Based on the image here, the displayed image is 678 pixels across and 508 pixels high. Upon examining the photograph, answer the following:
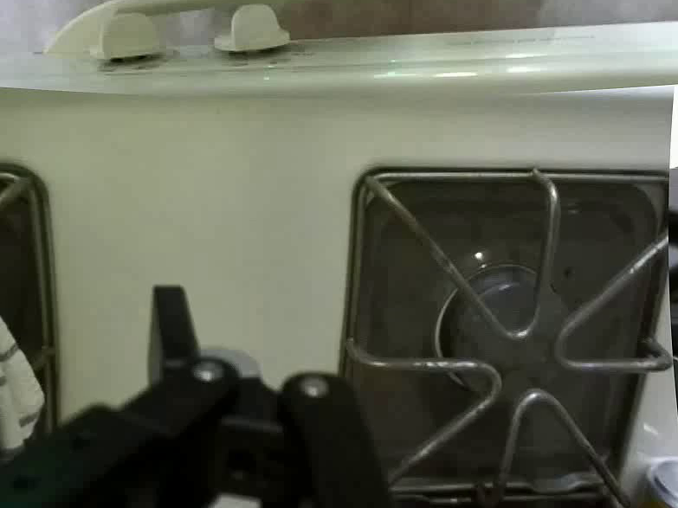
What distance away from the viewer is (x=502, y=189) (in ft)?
1.172

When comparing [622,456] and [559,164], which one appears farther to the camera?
[622,456]

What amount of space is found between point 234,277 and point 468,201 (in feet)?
0.474

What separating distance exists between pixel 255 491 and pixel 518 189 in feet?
0.946

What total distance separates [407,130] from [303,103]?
6.0 centimetres

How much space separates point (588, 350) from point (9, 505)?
0.359 meters

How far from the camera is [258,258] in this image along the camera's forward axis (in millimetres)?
379

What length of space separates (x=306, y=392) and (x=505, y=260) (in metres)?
0.292

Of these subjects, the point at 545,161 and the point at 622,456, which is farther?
the point at 622,456

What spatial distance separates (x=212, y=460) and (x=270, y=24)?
1.159 feet

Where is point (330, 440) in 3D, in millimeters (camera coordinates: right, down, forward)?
(-1, 25, 87)

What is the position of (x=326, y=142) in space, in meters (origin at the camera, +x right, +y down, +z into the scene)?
(-0.007, -0.064, 0.361)

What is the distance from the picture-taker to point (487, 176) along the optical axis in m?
0.356

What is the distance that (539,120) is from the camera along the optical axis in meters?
0.343

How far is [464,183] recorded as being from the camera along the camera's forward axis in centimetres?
35.9

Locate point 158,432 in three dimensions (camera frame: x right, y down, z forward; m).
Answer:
(-0.028, 0.028, 0.098)

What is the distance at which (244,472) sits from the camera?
10.5 cm

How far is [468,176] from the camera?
35.7cm

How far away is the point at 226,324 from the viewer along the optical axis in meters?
0.385

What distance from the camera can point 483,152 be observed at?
352 millimetres

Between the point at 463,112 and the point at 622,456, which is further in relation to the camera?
the point at 622,456
